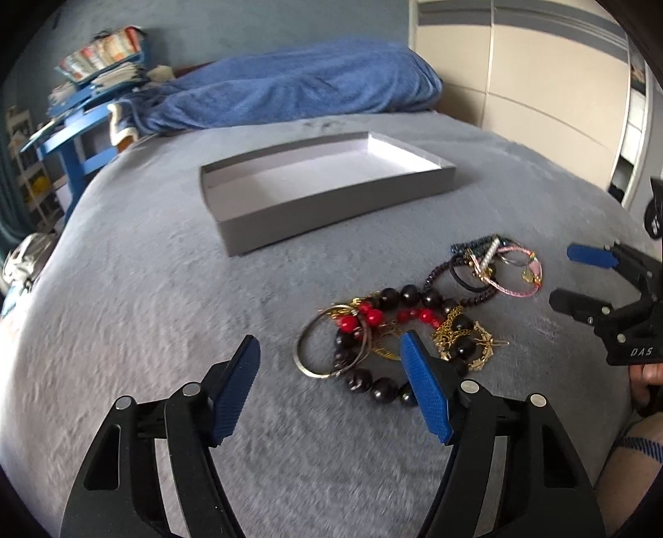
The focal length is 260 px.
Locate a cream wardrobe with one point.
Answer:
(517,74)

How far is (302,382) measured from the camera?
0.131 m

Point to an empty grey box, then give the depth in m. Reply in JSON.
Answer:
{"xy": [331, 206], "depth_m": 0.226}

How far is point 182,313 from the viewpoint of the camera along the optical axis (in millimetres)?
166

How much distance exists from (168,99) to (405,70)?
95.9 cm

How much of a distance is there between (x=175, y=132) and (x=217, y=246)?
844mm

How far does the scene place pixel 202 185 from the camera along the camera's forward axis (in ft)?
0.859

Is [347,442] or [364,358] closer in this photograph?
[347,442]

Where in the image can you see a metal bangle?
(308, 355)

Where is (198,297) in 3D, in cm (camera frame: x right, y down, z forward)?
(-10.2, 1.9, 17.7)

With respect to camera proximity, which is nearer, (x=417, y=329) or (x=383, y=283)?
(x=417, y=329)

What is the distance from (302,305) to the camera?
0.172m

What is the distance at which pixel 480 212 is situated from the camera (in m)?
0.269

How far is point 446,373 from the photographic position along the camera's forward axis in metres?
0.078

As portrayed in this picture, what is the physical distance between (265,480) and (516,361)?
0.163 m

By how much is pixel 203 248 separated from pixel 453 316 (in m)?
0.218

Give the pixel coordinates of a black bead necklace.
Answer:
(383, 392)

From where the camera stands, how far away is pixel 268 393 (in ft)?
0.412

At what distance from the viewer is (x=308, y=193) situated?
293 mm

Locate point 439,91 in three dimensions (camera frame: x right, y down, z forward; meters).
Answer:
(0.472, -0.801, 0.837)

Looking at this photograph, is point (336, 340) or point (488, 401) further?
point (336, 340)
